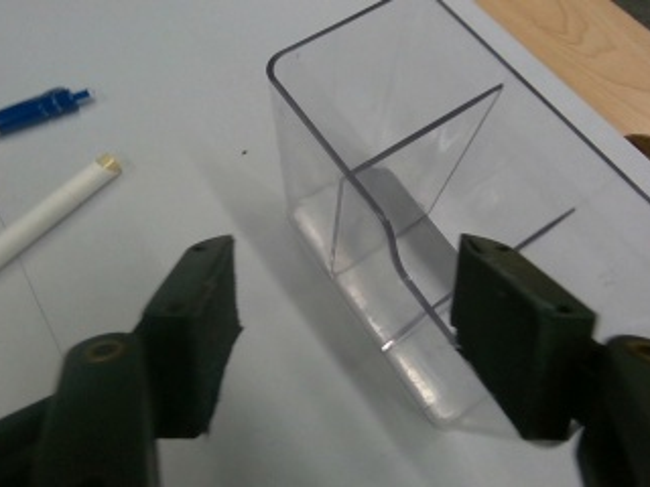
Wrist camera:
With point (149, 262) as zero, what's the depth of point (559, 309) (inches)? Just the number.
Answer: -5.4
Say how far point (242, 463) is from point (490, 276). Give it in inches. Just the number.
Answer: 5.7
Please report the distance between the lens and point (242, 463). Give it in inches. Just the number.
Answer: 7.2
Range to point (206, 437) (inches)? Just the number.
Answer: 7.3
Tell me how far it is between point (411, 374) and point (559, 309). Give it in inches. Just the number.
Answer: 5.2
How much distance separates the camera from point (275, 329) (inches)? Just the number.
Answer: 8.0
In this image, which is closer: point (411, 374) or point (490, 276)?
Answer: point (490, 276)
